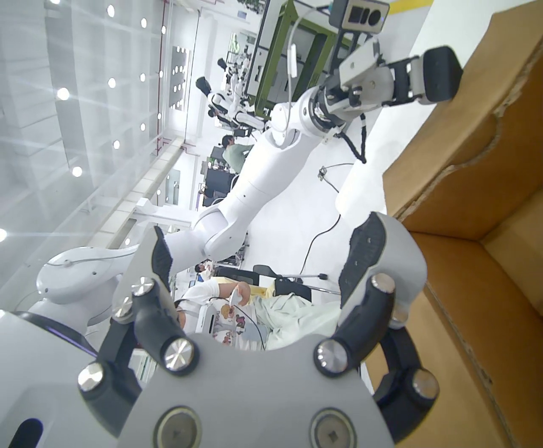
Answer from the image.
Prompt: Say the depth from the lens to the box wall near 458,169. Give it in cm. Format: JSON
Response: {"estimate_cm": 16.8}

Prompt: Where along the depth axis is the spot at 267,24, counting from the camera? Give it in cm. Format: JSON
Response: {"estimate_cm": 134.4}

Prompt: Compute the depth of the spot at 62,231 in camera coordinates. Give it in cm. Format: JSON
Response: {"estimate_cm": 403.6}

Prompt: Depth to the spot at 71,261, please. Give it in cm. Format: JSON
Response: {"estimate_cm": 34.7}

